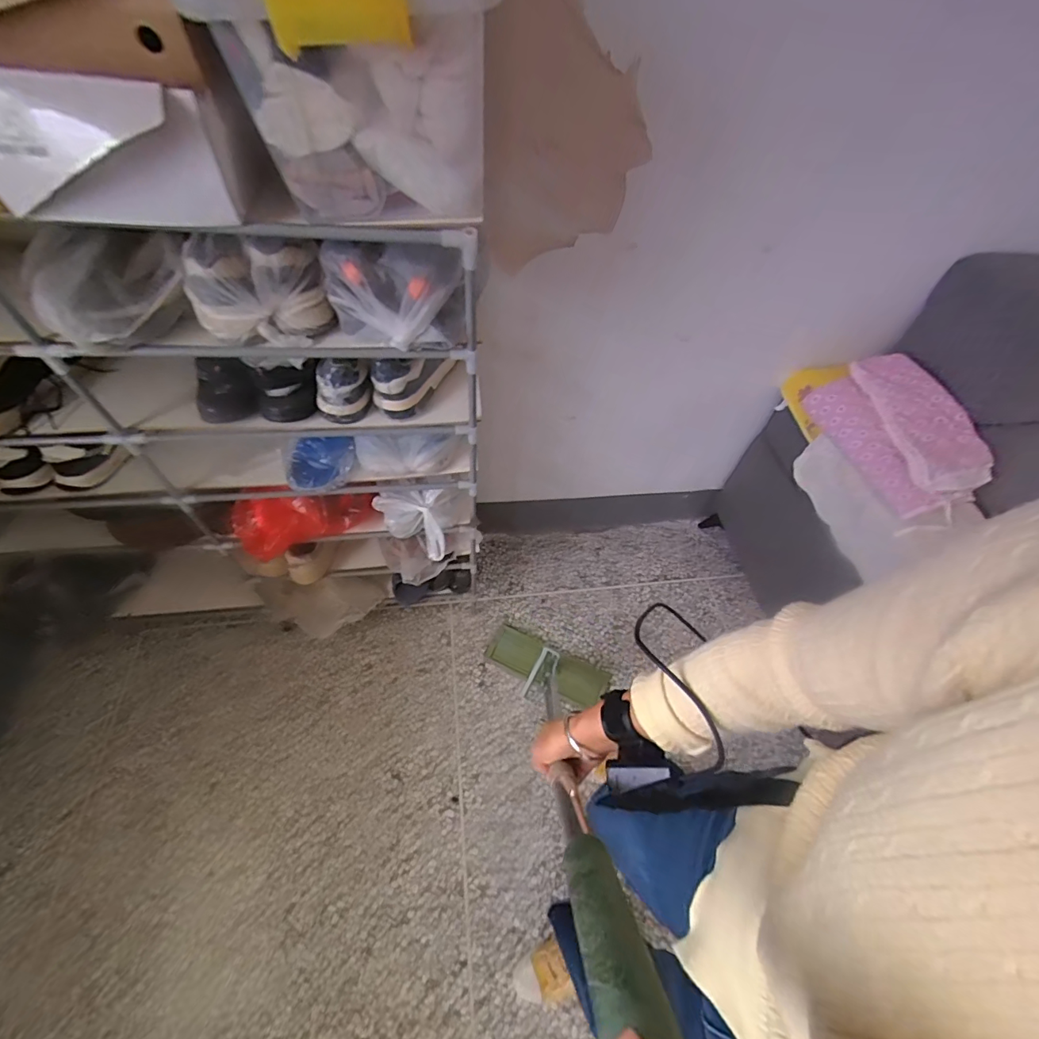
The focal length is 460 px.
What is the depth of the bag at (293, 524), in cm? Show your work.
Edges: (230, 522), (373, 513)
Physical size ~ 29.1 cm
Apparent size = sqrt((373 - 230)**2 + (522 - 513)**2) = 143 px
Distance = focal length * physical size / apparent size = 460 * 29.1 / 143 = 93.6 cm
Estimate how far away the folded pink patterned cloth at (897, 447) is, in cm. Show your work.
Edges: (848, 366), (967, 498)
Physical size ~ 37.3 cm
Apparent size = sqrt((967 - 848)**2 + (498 - 366)**2) = 178 px
Distance = focal length * physical size / apparent size = 460 * 37.3 / 178 = 96.4 cm
